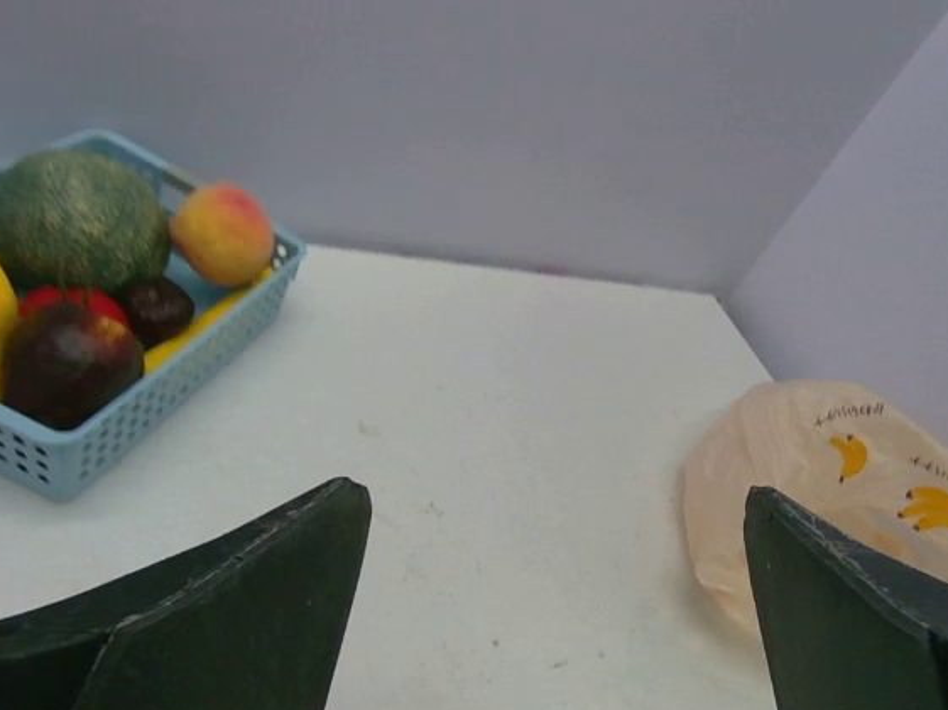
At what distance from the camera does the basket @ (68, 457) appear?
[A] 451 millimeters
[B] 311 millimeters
A
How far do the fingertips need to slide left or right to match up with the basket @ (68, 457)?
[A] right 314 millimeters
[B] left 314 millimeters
B
